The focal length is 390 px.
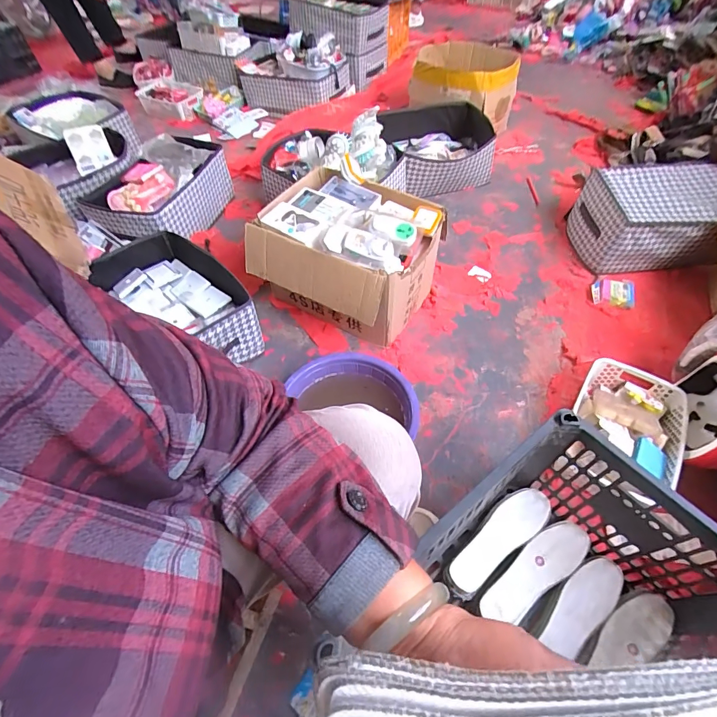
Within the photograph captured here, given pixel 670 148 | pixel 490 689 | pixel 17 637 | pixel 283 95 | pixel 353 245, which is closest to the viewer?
pixel 17 637

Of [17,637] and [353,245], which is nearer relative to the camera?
[17,637]

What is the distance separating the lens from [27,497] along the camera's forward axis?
6.41 inches

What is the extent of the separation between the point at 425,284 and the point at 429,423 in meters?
0.379

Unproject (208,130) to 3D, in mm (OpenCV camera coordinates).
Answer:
(-805, -1228, 2116)

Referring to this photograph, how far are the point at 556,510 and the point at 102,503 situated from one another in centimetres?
78.2

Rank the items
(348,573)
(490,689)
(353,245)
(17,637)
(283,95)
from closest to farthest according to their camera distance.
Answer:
(17,637)
(490,689)
(348,573)
(353,245)
(283,95)

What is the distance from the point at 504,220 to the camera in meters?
1.364

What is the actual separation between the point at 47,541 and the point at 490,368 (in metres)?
0.943

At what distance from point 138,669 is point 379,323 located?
0.838m

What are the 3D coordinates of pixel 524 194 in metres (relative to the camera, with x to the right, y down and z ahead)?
(0.627, -0.617, 1.483)

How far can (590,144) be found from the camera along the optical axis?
1.650m

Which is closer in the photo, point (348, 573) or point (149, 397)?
point (149, 397)

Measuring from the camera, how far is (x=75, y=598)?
0.176m

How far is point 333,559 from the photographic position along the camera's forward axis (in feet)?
0.873

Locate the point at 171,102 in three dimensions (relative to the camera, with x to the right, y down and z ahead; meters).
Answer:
(-1.040, -1.427, 2.186)

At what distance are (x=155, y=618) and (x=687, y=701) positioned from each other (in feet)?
0.860

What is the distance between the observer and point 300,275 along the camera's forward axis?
902 mm

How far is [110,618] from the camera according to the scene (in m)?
0.192

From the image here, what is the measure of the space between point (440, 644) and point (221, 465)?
0.184 m

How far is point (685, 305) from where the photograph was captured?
1132 millimetres

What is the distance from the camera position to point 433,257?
3.288 ft

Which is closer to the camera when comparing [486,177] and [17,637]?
[17,637]
